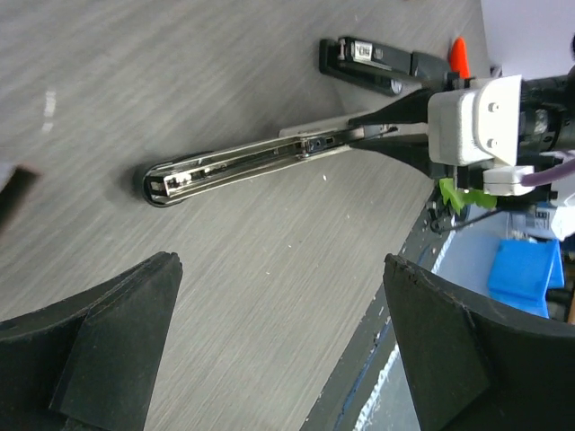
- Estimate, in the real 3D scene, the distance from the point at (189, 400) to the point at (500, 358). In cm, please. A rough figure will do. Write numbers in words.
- twenty-seven centimetres
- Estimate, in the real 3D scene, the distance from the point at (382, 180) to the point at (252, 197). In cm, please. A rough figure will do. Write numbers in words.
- twenty-one centimetres
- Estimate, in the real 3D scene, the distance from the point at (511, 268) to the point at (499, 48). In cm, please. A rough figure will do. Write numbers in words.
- forty-seven centimetres
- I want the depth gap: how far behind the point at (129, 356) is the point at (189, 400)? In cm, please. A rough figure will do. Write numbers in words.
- seventeen centimetres
